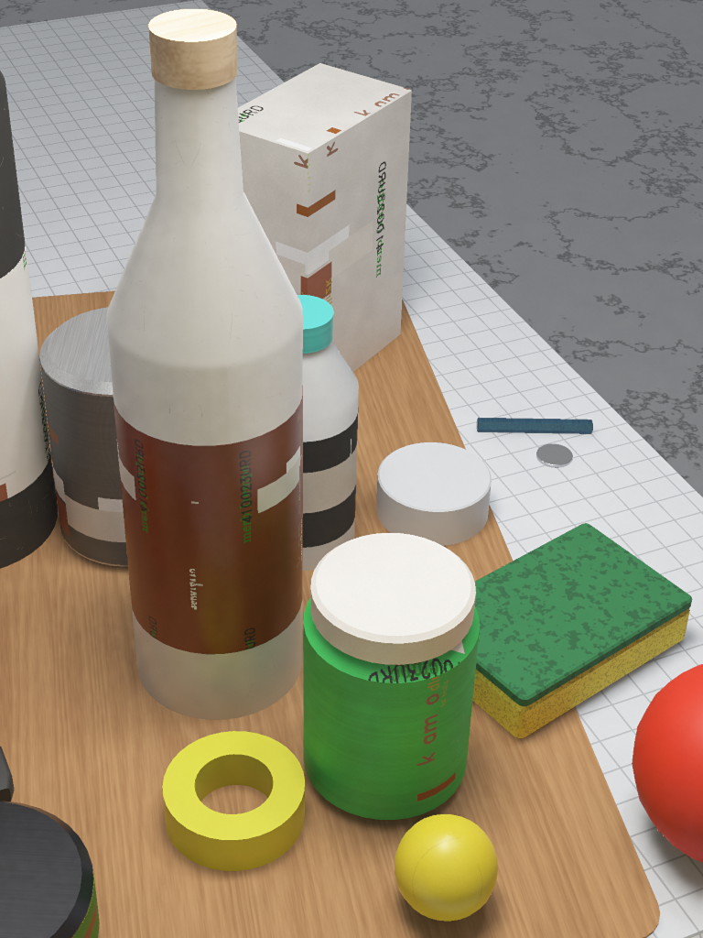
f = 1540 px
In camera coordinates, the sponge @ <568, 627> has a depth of 69 centimeters.
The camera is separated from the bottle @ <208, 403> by 58 centimeters.
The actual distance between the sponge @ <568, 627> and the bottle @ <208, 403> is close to 21 centimeters.
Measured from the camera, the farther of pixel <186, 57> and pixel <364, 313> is pixel <364, 313>.
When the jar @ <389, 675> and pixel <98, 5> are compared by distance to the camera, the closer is the jar @ <389, 675>.
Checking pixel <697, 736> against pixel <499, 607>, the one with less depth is pixel <697, 736>.
